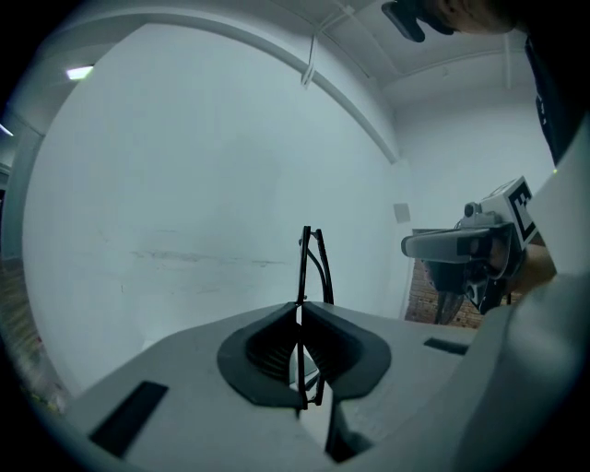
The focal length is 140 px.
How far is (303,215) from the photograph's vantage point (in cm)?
46.2

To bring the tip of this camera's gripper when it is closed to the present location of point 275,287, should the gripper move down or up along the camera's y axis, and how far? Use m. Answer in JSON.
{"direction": "down", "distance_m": 0.109}

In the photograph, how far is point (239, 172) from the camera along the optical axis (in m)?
0.322

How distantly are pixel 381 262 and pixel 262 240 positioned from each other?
3.311ft

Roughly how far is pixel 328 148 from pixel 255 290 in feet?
1.966

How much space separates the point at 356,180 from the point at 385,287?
1.107 meters

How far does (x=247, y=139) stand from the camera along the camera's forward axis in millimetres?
324

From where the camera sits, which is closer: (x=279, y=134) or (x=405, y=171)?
(x=279, y=134)

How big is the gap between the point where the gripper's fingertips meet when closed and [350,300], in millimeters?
757

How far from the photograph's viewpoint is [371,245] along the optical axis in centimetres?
83.3

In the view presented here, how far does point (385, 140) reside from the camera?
3.355 ft

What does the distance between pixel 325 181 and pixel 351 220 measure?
0.250m

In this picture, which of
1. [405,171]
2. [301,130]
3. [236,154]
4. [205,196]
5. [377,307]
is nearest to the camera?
[205,196]

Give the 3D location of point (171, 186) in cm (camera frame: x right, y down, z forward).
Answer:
(-26.9, -10.3, 23.0)

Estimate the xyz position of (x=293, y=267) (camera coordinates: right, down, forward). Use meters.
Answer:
(-0.010, 0.110, 0.450)

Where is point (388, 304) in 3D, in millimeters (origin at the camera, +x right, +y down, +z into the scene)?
(949, 728, 1198)

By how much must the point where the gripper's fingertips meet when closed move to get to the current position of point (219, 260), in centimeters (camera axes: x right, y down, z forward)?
(-19.4, 1.0, 19.9)

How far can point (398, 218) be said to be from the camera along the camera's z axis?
125.5 centimetres

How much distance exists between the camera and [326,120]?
511 millimetres

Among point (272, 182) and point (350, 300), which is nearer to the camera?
point (272, 182)

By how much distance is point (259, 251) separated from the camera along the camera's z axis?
0.373 meters

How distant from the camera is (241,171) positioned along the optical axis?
32.5 centimetres

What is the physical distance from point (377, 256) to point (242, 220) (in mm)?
963

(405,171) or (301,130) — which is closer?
(301,130)

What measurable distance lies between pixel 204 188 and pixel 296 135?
346 mm

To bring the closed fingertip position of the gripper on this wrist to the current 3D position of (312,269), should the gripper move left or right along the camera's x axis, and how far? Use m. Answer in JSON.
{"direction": "right", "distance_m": 0.051}

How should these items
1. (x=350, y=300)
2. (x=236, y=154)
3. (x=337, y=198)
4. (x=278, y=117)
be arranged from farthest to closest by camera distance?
1. (x=350, y=300)
2. (x=337, y=198)
3. (x=278, y=117)
4. (x=236, y=154)
